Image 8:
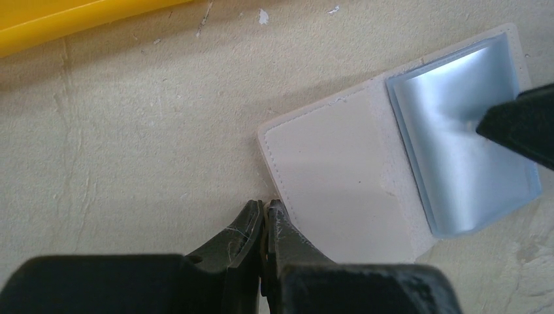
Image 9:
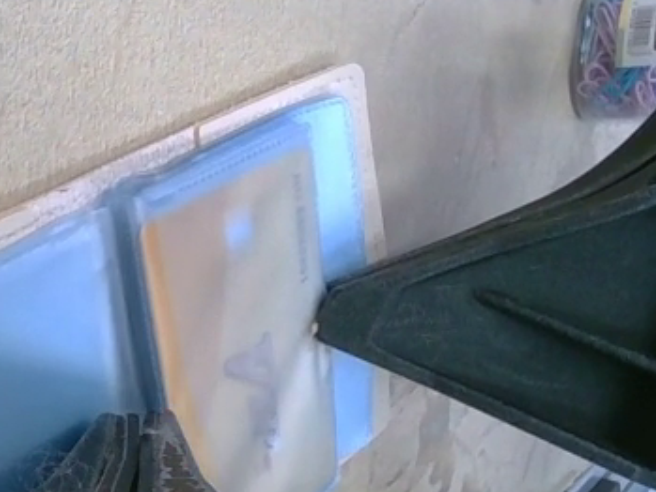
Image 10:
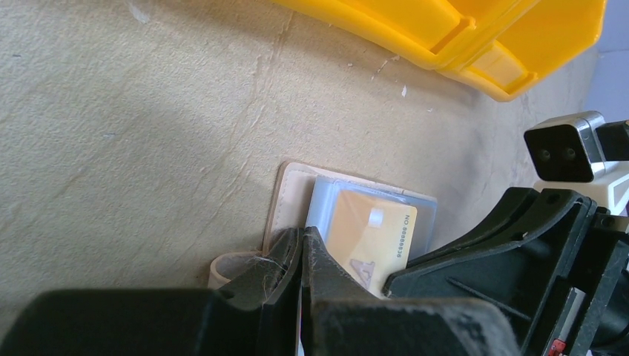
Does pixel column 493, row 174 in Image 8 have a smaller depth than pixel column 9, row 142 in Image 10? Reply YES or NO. NO
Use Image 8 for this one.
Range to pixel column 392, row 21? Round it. 0.15 m
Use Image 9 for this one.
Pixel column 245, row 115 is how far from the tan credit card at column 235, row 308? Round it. 0.04 m
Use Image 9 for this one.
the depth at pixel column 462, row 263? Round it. 0.18 m
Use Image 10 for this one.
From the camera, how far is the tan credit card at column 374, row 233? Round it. 0.18 m
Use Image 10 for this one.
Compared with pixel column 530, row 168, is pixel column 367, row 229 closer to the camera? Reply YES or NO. YES
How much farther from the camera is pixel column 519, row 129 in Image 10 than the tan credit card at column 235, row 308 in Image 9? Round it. 0.21 m
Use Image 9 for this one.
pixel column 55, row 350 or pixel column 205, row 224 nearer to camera pixel column 55, row 350
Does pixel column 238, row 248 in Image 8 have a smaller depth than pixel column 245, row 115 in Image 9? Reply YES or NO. YES
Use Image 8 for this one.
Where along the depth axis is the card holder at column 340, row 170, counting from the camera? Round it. 0.15 m
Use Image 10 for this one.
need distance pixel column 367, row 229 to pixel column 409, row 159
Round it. 0.07 m
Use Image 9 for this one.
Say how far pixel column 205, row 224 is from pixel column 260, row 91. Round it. 0.04 m
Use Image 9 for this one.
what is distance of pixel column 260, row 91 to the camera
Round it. 0.18 m
